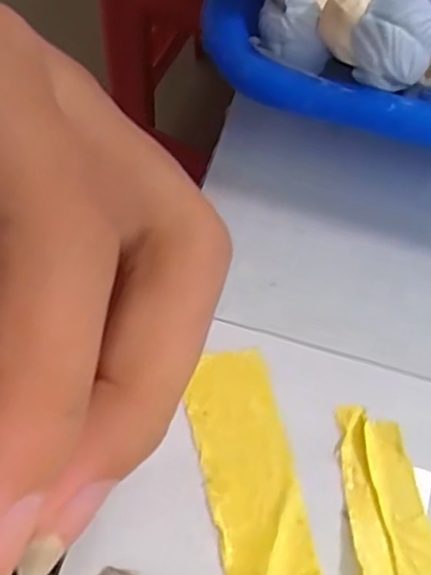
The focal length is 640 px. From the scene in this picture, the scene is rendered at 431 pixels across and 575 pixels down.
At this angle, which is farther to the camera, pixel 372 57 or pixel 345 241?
pixel 345 241

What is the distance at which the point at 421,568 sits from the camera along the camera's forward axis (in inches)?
5.53

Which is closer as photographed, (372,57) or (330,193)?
(372,57)

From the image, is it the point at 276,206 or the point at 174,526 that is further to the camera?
the point at 276,206

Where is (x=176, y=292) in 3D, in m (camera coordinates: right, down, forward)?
(-0.006, 0.001, 0.097)

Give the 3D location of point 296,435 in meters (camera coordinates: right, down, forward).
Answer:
(0.019, 0.034, 0.152)

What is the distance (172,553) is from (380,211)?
3.76 inches

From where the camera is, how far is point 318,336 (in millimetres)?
159

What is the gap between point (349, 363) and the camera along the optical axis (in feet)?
0.514

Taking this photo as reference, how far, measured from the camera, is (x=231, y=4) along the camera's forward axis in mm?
160

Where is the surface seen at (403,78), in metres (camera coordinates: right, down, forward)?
(0.044, -0.048, 0.144)

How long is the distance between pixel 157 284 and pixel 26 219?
0.076 feet

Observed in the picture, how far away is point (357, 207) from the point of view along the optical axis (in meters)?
0.167

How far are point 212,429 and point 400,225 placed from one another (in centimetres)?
7.1

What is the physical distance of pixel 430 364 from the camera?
155 mm

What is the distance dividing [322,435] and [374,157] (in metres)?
0.069

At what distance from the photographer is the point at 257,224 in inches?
6.74

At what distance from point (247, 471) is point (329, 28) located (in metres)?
0.105

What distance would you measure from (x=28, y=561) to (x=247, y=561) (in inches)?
2.50

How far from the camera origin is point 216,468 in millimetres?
149

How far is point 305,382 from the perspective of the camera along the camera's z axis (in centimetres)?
15.6
